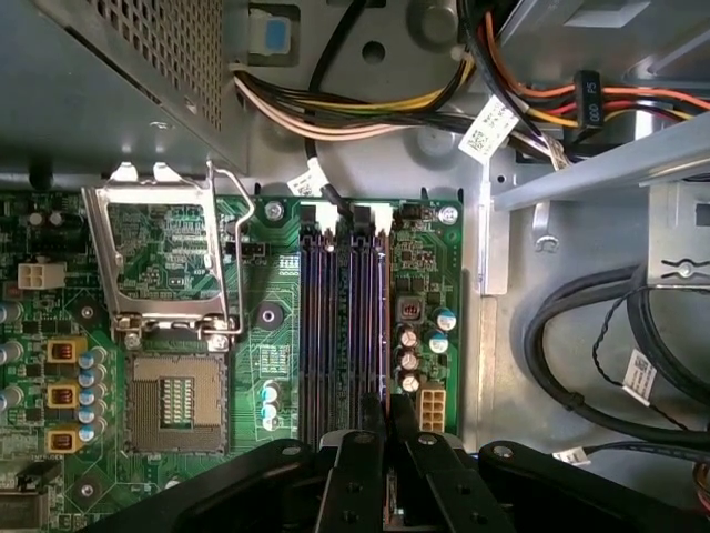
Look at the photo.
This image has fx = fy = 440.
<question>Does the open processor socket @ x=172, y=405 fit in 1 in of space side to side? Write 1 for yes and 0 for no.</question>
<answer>0</answer>
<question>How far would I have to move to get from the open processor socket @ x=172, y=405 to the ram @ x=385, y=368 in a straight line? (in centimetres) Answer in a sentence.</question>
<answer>The distance from the open processor socket @ x=172, y=405 to the ram @ x=385, y=368 is 9.1 cm.</answer>
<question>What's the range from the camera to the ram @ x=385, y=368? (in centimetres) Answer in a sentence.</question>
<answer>Measured from the camera, the ram @ x=385, y=368 is 17.1 cm away.</answer>
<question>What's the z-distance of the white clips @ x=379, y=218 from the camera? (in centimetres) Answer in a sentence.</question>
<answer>The white clips @ x=379, y=218 lies at roughly 16.6 cm from the camera.</answer>
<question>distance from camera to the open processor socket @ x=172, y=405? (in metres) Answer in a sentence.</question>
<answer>The distance from the camera to the open processor socket @ x=172, y=405 is 0.182 m.</answer>
